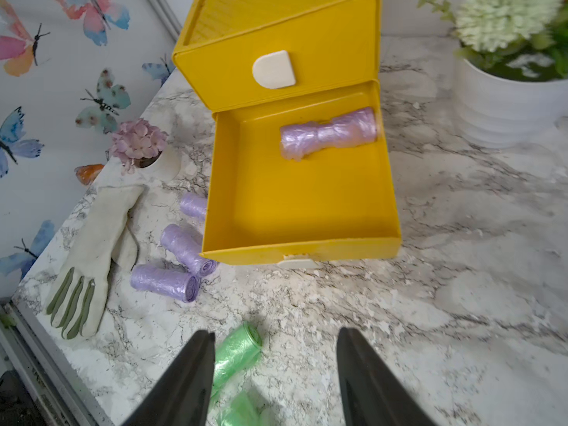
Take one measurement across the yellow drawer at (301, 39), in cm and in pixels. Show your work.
True size ≈ 18.1 cm
Edges: (179, 39), (379, 39)
Size in pixels = 379 − 179 = 200 px
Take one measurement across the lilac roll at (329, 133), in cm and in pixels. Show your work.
True size ≈ 10.3 cm
Edges: (280, 145), (375, 124)
Size in pixels = √((375 − 280)² + (145 − 124)²) = 97 px
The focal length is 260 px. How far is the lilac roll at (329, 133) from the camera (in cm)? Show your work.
Depth = focal length × true size ÷ size in pixels = 260 × 10.3 ÷ 97 = 27.6 cm
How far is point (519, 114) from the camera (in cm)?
26.2
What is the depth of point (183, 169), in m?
0.51
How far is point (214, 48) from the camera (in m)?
0.23
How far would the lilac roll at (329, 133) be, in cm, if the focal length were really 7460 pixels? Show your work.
Depth = focal length × true size ÷ size in pixels = 7460 × 10.3 ÷ 97 = 792.1 cm
